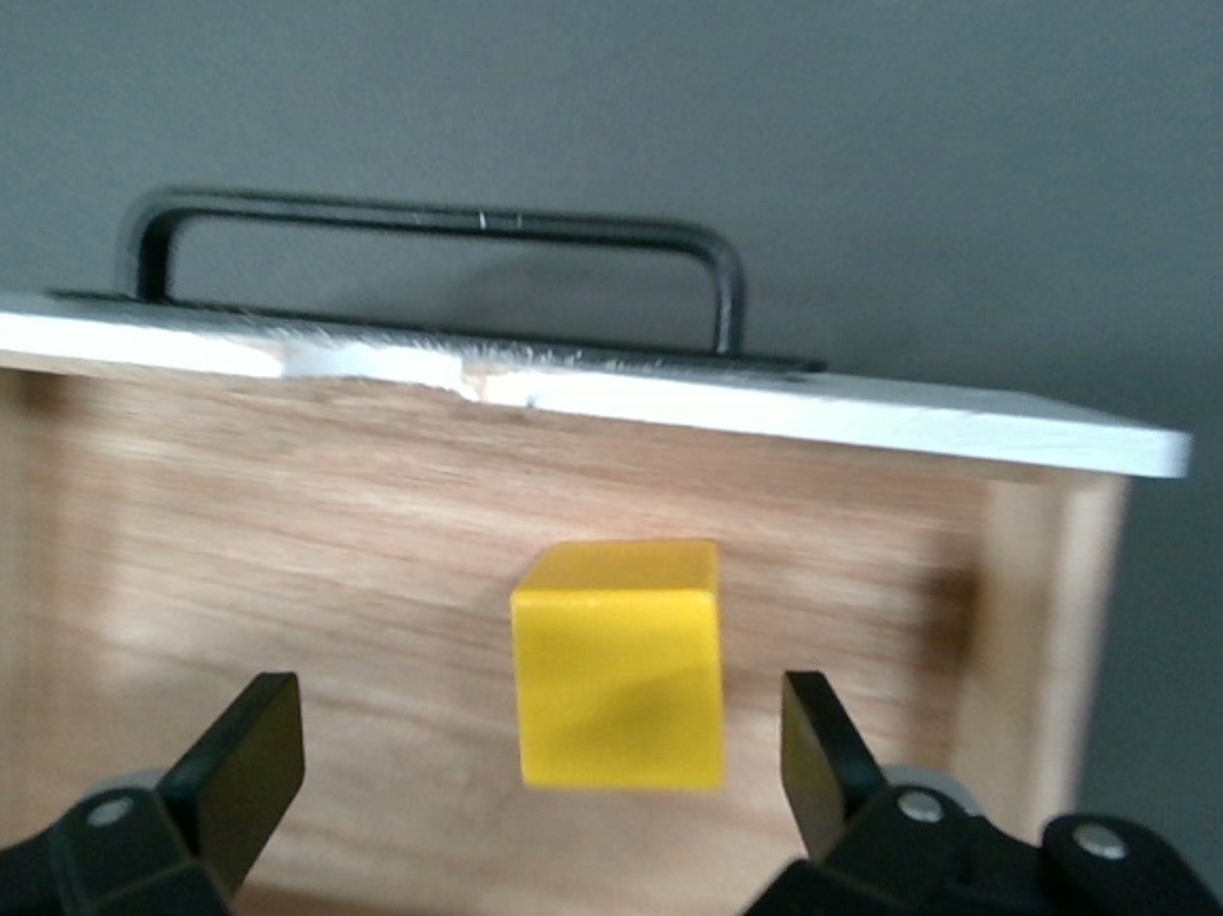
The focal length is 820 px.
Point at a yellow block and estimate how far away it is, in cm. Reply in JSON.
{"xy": [612, 618], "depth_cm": 16.4}
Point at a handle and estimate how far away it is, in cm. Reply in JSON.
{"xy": [161, 216], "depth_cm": 20.8}
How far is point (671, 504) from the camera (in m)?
0.227
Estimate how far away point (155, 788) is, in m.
0.116
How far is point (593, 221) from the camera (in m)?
0.197
